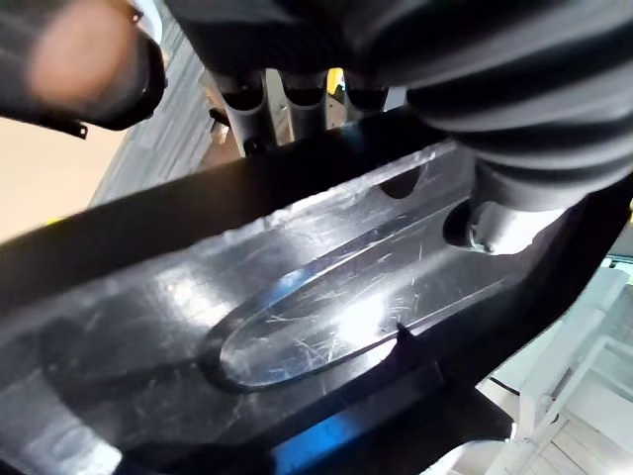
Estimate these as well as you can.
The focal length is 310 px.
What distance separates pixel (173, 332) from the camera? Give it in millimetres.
167 mm.

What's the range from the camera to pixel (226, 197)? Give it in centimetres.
8 cm.

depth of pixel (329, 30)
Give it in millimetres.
50 mm.

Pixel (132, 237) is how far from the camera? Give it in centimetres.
7 cm.

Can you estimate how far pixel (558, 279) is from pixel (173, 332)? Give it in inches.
12 in.

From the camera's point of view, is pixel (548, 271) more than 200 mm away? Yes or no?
Yes.

